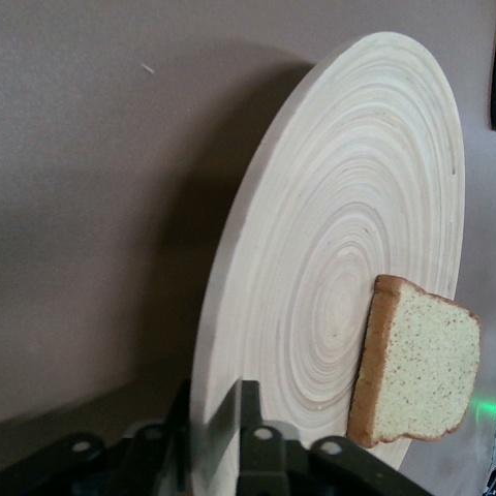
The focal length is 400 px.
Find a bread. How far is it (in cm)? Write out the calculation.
Position in the image: (419, 362)
Edges: (403, 437), (433, 294)
Span in pixels = √((433 − 403)² + (437 − 294)²) = 146 px
Real span ≈ 10.4 cm
Distance = focal length × real span ÷ span in pixels = 400 × 10.4 ÷ 146 = 28.5 cm
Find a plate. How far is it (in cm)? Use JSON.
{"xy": [346, 228], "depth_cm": 23.1}
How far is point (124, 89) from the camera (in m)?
0.138
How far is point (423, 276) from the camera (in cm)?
31.8
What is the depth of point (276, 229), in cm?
16.5
